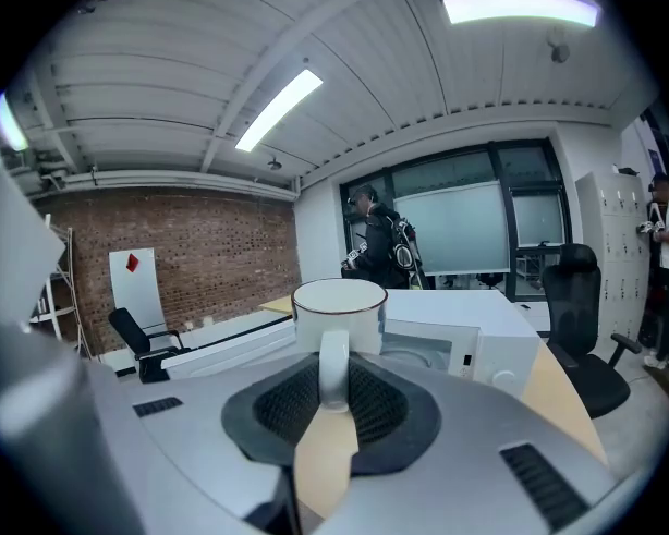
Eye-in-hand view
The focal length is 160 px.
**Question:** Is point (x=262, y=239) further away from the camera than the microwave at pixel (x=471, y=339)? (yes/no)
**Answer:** yes

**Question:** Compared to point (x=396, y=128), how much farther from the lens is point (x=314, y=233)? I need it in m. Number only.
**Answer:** 1.37

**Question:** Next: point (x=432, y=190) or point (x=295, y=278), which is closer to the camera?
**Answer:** point (x=432, y=190)

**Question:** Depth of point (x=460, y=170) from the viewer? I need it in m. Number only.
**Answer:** 1.89

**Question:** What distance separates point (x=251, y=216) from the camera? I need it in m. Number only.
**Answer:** 2.72

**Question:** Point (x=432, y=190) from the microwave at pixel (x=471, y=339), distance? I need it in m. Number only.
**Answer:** 2.71

